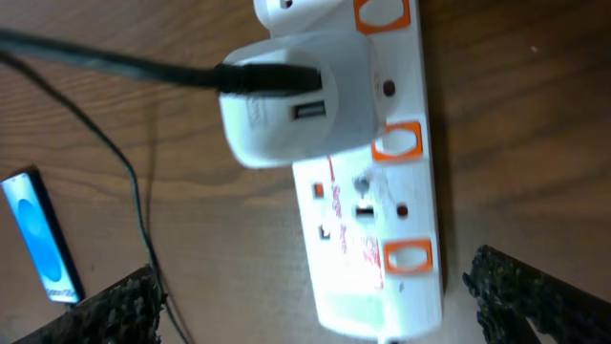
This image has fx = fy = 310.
1. From where the fingers are now, what move reaches the white power strip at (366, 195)? Give all three directions. Measure in centimetres. A rough figure will do. Answer in JSON. Use signs: + is right and down and forward.
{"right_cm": 3, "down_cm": 0, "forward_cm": 5}
2. From where the fingers are now, what move reaches the white adapter at (287, 129)? Give all three directions. Measure in centimetres. A rough figure will do. Answer in JSON. Use signs: + is right and down and forward.
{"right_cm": -1, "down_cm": -4, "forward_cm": 4}
3. Tell me whether the jaws would still fall short of the phone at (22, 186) once pushed 50 centimetres along their axis. Answer in JSON.
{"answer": false}
4. If I wanted my jaws lined up with the phone, how far would I slide sideways, in centimetres? A rough figure will do. Answer in JSON. Count right as positive.
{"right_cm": -31}
